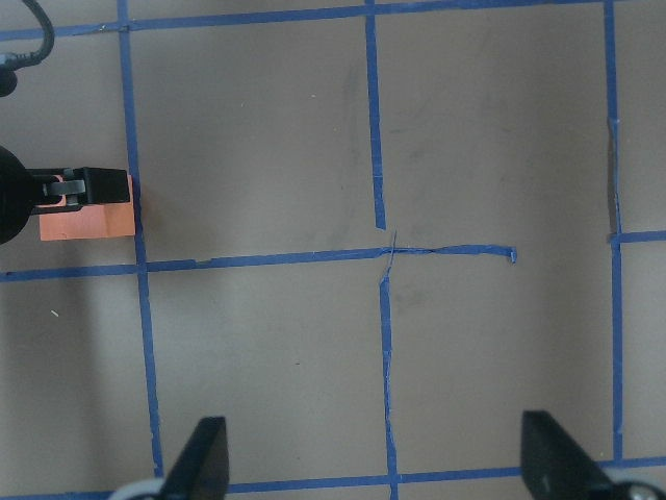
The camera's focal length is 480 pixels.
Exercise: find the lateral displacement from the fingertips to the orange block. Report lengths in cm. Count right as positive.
-22.4

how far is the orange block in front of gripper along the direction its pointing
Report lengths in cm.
26.9

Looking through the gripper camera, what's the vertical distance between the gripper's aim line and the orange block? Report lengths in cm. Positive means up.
+5.7

